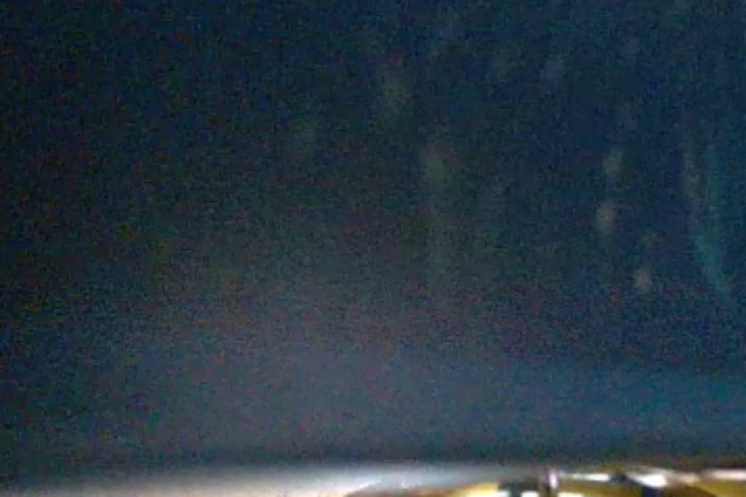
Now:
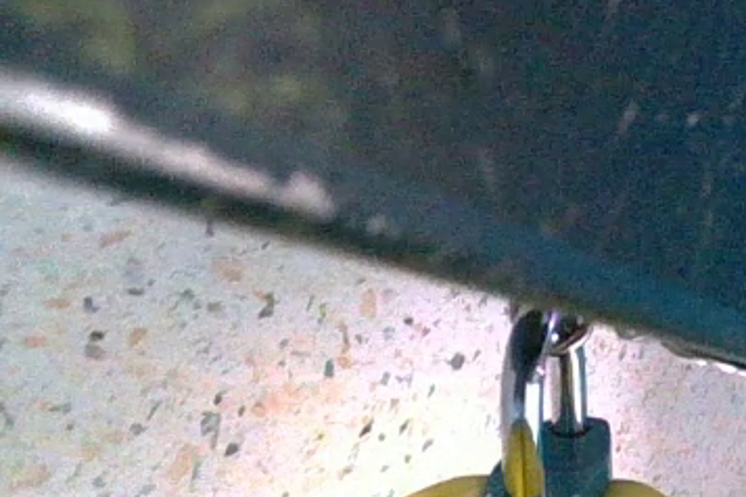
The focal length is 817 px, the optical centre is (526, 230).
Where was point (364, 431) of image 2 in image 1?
out of view
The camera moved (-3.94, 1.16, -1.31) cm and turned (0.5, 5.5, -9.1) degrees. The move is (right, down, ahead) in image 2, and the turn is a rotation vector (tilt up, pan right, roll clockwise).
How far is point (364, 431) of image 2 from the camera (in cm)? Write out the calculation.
Match in image 1: out of view, so can't triangulate
Depth: about 13.8 cm
